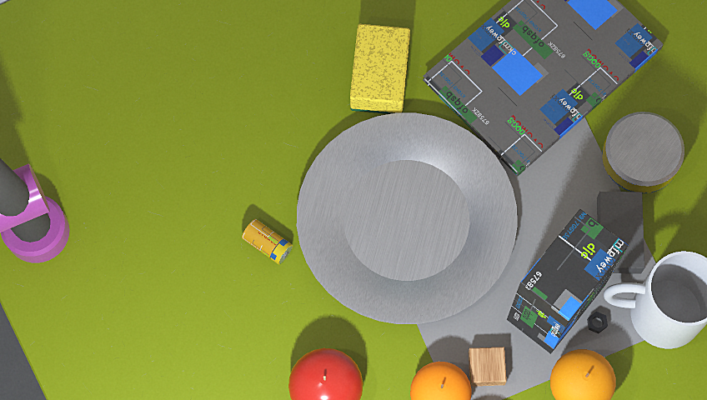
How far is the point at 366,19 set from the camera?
70.06 inches

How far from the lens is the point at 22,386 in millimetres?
2475

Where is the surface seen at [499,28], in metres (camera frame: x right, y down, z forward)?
(0.164, -0.192, 1.758)

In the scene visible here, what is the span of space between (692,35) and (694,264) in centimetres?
30.3

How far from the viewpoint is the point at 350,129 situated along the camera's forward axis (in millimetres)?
1722

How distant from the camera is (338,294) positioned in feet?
5.47

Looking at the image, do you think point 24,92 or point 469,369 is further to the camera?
point 24,92

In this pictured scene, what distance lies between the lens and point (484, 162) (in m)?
1.71

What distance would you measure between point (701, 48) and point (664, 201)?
0.611 ft

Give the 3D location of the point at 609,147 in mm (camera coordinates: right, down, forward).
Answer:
(275, -56, 1693)

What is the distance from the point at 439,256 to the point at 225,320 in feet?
0.79

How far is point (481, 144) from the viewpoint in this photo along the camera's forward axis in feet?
5.63

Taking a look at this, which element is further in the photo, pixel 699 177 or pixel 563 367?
pixel 699 177

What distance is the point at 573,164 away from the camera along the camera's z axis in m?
1.72

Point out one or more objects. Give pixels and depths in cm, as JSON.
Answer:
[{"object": "block", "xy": [487, 366], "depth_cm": 163.5}, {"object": "box", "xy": [565, 281], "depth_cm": 151.6}]

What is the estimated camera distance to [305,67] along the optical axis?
176.3cm

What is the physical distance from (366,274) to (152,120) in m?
0.30
